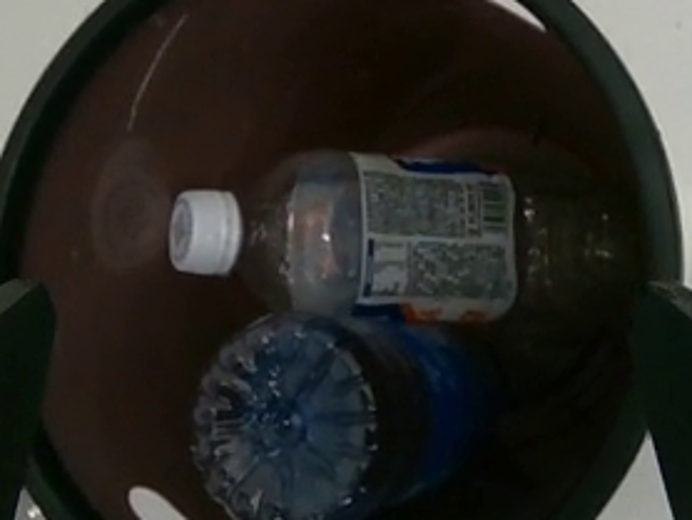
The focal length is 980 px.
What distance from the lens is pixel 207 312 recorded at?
0.371m

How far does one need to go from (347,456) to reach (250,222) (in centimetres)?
11.9

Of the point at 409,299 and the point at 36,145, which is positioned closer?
the point at 36,145

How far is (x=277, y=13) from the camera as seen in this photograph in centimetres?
31.2

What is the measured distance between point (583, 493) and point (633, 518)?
24.7 centimetres

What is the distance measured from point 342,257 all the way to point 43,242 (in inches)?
4.15

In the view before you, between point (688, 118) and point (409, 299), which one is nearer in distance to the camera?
point (409, 299)

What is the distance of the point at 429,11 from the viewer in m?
0.312

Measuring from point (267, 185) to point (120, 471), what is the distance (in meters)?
0.121

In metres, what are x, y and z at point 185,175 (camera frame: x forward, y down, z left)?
(0.360, -0.032, 0.059)

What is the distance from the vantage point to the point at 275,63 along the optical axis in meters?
0.343

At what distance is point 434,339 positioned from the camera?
1.172ft

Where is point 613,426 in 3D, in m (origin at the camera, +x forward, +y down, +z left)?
(0.234, 0.039, -0.063)

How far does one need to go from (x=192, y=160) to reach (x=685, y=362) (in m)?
0.257

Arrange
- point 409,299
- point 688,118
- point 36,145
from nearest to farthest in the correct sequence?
point 36,145
point 409,299
point 688,118

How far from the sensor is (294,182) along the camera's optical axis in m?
0.366

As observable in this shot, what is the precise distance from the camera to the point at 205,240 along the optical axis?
1.167 ft

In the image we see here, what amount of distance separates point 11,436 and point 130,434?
0.183 m

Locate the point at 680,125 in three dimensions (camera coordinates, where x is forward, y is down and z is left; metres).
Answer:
(0.457, -0.064, -0.158)

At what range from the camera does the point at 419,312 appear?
373 mm

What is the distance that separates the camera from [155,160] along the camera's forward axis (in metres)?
0.343

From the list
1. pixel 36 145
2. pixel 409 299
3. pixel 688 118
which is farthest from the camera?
pixel 688 118
